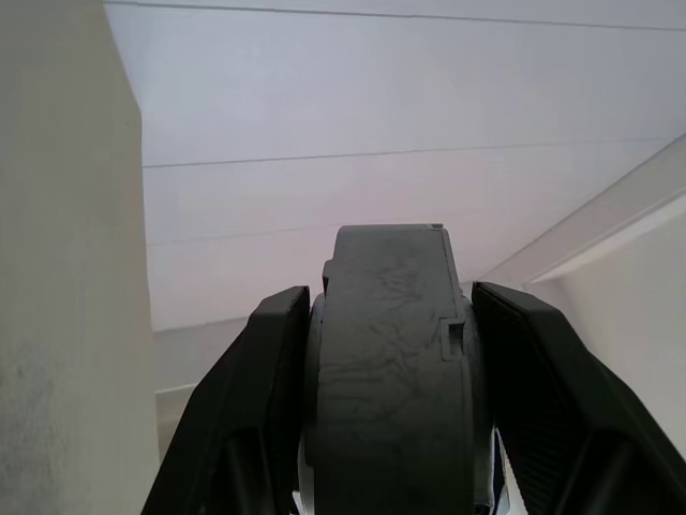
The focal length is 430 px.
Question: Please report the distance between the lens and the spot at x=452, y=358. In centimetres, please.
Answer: Approx. 7.7 centimetres.

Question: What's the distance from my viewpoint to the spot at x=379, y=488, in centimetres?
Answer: Approx. 6.8 centimetres.

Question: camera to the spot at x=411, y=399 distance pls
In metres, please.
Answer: Approx. 0.073 metres.

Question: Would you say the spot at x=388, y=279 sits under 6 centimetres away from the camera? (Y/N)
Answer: N.

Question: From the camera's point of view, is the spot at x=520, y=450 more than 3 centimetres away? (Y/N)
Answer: Y.

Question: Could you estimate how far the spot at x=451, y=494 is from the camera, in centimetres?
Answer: Approx. 6.7 centimetres.

